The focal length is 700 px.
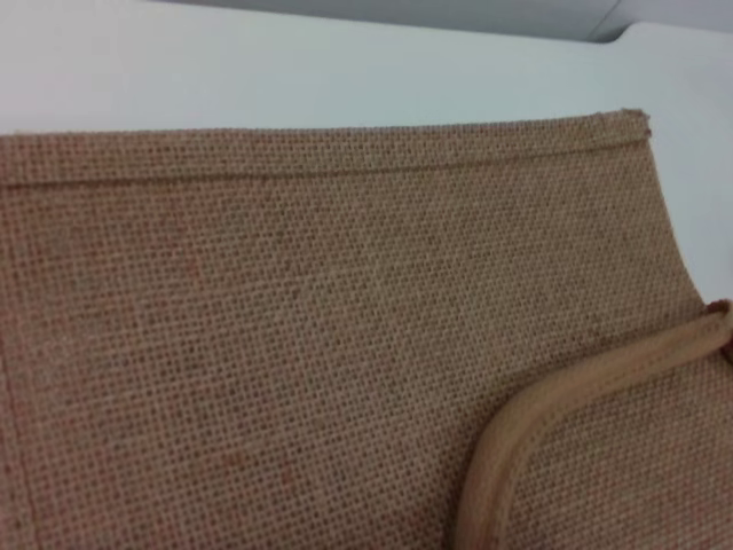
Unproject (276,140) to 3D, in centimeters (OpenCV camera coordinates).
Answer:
(-2.4, -4.0, 20.2)

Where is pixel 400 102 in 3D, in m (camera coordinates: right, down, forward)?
(0.015, -0.063, 0.250)

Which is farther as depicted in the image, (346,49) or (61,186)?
(346,49)

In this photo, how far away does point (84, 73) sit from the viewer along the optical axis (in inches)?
7.87

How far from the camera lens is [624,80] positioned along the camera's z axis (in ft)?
1.066

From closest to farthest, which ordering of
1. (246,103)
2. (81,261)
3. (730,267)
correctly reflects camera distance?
(81,261) → (246,103) → (730,267)

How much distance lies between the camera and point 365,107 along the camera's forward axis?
9.51 inches

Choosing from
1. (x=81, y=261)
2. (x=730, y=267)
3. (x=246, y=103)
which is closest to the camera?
(x=81, y=261)

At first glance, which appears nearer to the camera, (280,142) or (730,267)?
(280,142)

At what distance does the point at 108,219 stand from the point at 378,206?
0.259ft

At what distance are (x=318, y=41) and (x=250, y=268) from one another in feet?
0.343

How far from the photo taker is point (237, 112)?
216mm

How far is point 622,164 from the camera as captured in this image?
0.879 ft

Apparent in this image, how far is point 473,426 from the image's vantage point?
0.635 feet

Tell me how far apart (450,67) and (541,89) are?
0.144 feet

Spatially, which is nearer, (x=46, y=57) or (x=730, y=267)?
(x=46, y=57)

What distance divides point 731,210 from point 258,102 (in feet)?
0.704

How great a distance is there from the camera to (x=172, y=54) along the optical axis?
217 millimetres

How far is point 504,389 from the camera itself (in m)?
0.204

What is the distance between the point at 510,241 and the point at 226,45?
113mm

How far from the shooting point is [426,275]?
0.689 ft

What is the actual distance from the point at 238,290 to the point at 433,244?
0.066 meters

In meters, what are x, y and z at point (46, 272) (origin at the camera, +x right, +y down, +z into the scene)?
(-0.072, -0.001, 0.162)
